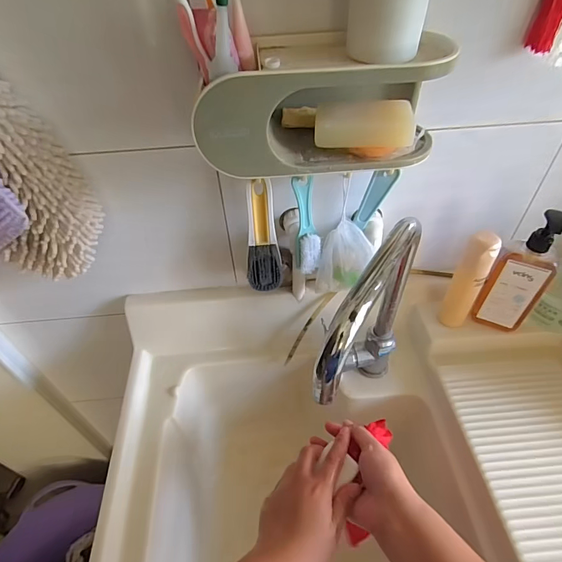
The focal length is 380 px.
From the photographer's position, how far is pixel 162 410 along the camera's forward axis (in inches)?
23.20

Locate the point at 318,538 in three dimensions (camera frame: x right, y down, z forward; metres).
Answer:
(0.035, 0.242, 0.354)

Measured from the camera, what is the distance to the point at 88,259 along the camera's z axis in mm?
500

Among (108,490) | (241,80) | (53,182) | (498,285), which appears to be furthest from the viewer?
(498,285)

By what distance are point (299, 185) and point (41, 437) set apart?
3.464 ft

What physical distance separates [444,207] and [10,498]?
5.073 feet

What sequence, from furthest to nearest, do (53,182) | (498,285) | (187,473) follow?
(187,473) → (498,285) → (53,182)

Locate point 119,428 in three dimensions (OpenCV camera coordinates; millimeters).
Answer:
(-234, 215, 550)

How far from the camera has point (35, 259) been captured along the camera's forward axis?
0.488m

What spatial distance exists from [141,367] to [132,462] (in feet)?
0.487

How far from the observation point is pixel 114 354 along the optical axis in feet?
2.970

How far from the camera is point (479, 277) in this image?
52.1cm

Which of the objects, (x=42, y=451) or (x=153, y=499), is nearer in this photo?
(x=153, y=499)

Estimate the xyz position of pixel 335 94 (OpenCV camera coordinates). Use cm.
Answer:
(6.1, -21.0, 42.6)

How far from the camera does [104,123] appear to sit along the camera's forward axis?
0.451 m

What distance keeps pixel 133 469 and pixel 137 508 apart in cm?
5.0

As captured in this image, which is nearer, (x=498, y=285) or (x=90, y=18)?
(x=90, y=18)

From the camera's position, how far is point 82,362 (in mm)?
863

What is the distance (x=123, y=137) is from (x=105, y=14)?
0.124 metres

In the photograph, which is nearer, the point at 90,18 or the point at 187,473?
the point at 90,18

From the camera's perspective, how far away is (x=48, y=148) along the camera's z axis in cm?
41.6

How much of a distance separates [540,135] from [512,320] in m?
0.264

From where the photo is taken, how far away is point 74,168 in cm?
44.9
